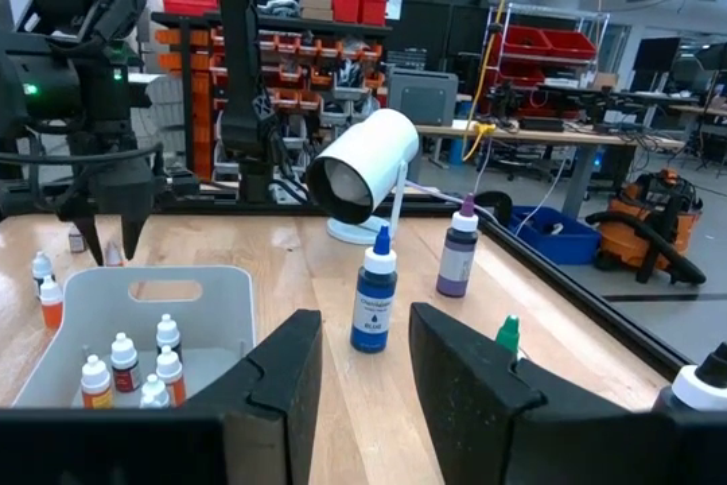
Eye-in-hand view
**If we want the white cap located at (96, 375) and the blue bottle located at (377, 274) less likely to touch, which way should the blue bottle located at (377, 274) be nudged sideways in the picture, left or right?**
right

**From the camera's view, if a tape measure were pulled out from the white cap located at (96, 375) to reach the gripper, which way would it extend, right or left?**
right

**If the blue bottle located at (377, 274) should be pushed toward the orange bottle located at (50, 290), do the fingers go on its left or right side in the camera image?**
right

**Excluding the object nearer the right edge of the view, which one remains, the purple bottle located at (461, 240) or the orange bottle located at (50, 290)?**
the orange bottle

